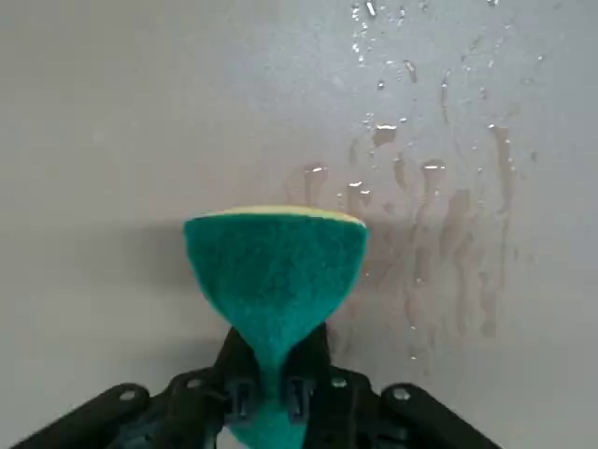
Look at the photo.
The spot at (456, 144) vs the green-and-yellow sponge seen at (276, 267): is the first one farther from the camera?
Yes
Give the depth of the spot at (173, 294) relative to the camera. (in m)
0.17
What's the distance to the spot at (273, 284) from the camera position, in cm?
12
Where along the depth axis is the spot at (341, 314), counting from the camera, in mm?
165
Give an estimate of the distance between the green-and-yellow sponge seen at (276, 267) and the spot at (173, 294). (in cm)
8
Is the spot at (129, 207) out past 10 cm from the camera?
Yes
